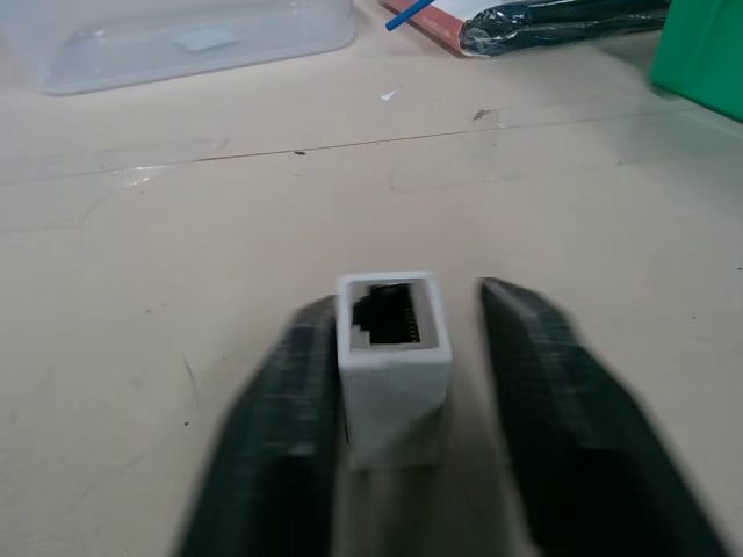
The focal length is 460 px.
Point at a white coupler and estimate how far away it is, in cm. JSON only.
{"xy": [394, 360], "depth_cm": 8.0}
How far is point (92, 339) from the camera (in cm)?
11.6
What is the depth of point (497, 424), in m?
0.089
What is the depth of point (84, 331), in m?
0.118
